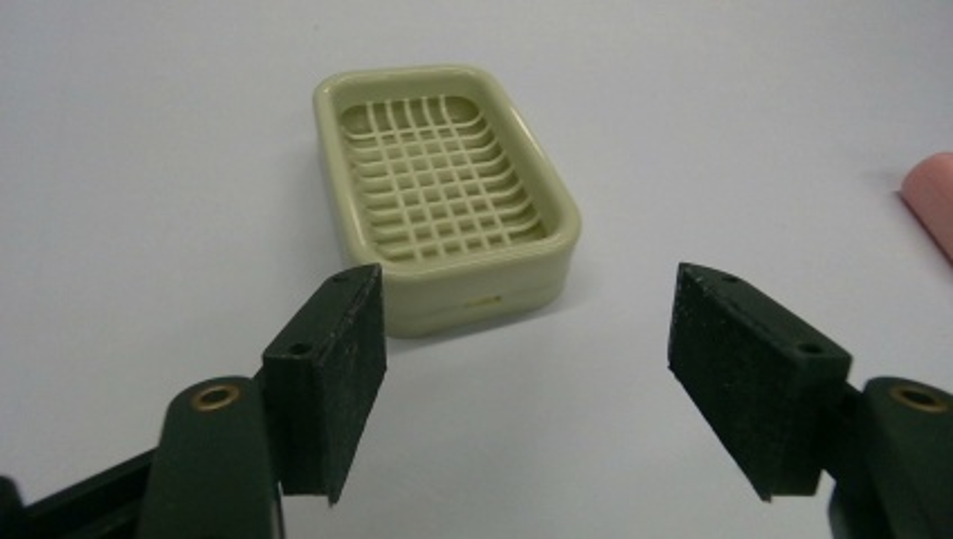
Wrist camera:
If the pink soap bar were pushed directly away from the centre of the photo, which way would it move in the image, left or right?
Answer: right
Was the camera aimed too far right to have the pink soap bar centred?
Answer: no
